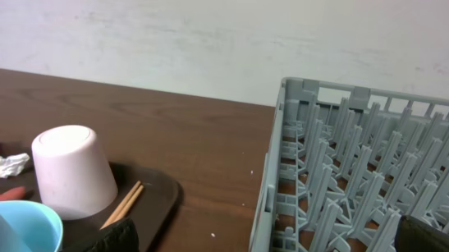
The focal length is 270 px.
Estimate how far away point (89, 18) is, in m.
0.560
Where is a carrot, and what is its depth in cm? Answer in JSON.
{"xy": [15, 194], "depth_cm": 29.0}
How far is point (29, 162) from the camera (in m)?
0.352
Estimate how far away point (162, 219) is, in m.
0.299
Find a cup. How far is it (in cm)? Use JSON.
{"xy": [77, 185], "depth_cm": 27.0}
